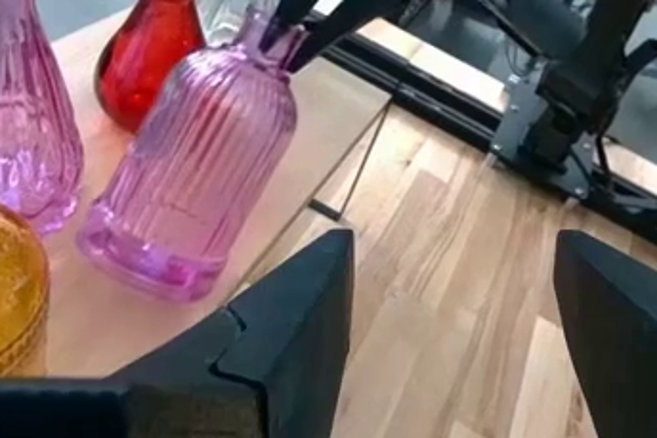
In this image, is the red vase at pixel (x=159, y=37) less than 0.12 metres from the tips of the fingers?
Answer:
No.
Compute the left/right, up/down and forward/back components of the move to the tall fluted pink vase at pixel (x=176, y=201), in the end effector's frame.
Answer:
0.112 metres to the left; 0.059 metres down; 0.152 metres forward.
